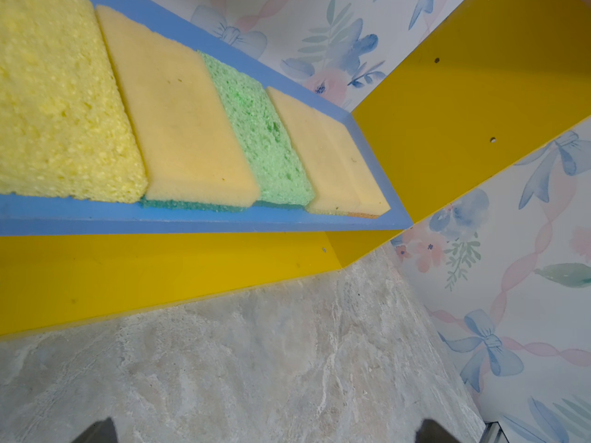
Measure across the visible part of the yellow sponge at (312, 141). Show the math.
True span ≈ 12.5 cm
Edges: (287, 95), (352, 215)
Apparent span = √((352 - 287)² + (215 - 95)²) = 136 px
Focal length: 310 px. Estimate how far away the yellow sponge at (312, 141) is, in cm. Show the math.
Depth = focal length · true span / apparent span = 310 · 12.5 / 136 = 28.5 cm
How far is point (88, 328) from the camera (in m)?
0.249
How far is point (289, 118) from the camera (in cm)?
27.8
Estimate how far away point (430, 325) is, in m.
0.702
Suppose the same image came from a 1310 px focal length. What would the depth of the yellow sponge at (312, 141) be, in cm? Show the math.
Depth = focal length · true span / apparent span = 1310 · 12.5 / 136 = 120.4 cm
